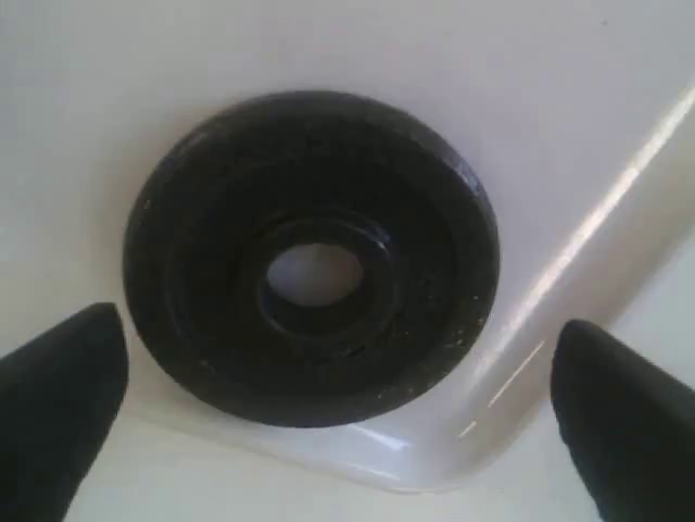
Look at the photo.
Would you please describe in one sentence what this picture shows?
A black, ring-shaped disc with a hole in its centre lies on a glossy, pale surface with a raised or curved edge, with two dark gripper fingertips visible at the lower left and right.

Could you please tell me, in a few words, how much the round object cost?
Sorry, the photo can't show that.

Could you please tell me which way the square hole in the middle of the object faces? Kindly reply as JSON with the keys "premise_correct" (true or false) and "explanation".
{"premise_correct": false, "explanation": "The hole in the middle of the object is round, not square."}

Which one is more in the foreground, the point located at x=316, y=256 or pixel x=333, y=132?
pixel x=333, y=132

